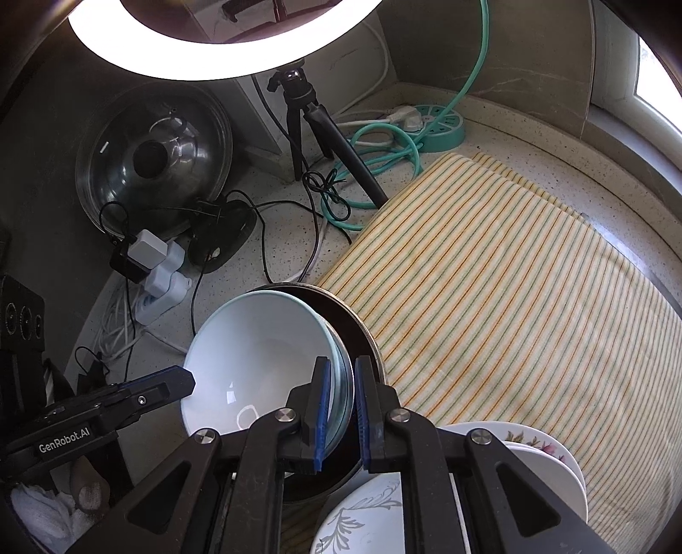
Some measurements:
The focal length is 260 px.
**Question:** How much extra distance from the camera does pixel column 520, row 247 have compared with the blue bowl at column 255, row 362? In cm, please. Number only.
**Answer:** 3.8

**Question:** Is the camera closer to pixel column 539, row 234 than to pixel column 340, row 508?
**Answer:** nope

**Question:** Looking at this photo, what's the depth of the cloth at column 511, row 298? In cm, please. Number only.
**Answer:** 18.5

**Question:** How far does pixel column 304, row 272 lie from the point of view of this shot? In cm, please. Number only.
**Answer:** 29.0

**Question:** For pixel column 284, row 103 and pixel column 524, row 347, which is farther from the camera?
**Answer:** pixel column 284, row 103

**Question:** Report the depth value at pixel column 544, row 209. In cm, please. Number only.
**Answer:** 20.7

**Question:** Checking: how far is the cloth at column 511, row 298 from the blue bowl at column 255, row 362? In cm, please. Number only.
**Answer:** 20.1

